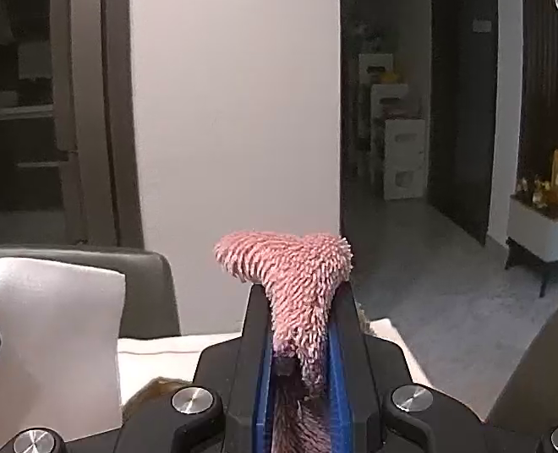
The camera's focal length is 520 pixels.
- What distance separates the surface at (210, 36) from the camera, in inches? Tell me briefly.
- The surface at (210, 36) appears at a camera distance of 53 inches.
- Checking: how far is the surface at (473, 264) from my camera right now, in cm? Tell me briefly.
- From the lens, the surface at (473, 264) is about 266 centimeters away.
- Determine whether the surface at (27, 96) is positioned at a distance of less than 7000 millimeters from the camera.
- Yes
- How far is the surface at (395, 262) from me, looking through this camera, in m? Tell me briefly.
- The range from the camera to the surface at (395, 262) is 2.74 meters.
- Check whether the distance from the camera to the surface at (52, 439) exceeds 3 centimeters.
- Yes
